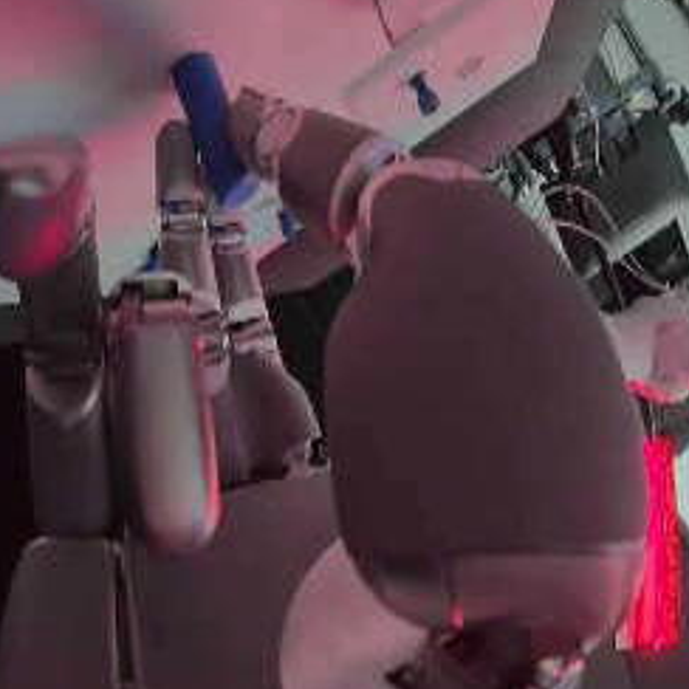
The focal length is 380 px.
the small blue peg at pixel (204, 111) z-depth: 10.9 cm
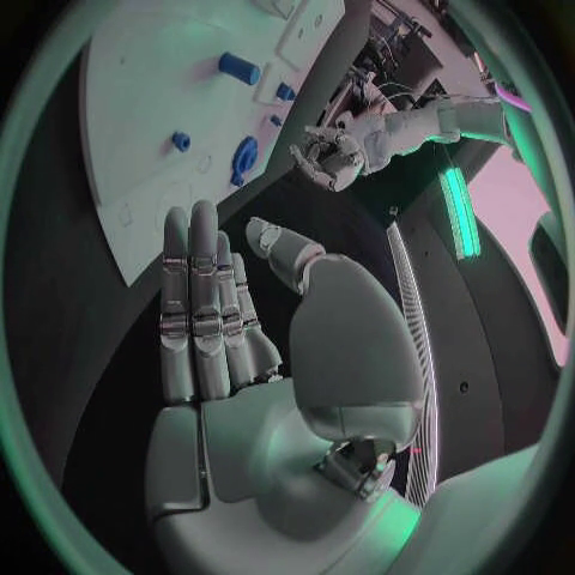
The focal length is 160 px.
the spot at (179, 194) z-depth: 17.0 cm
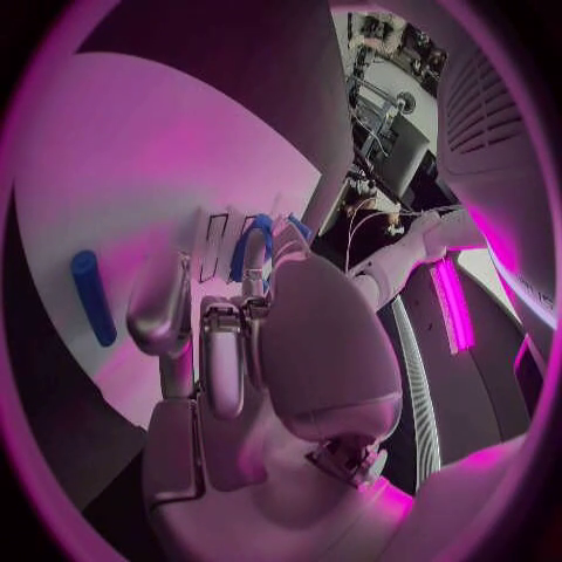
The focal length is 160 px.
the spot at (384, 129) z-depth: 97.7 cm
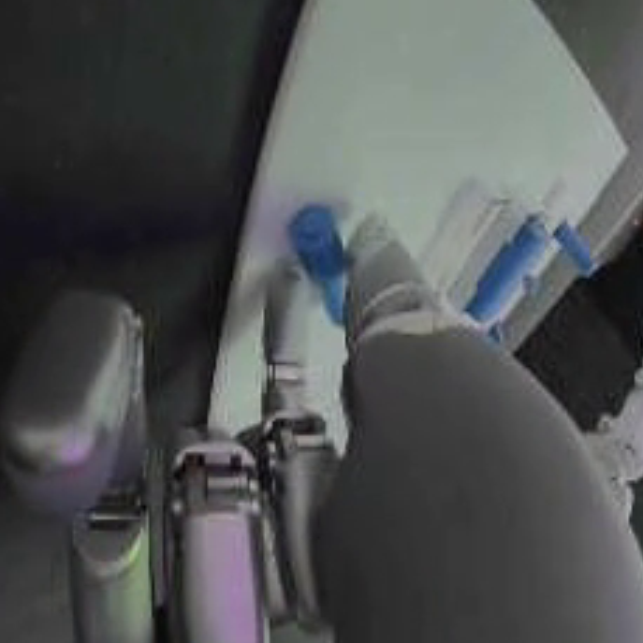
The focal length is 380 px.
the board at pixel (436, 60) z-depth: 10.7 cm
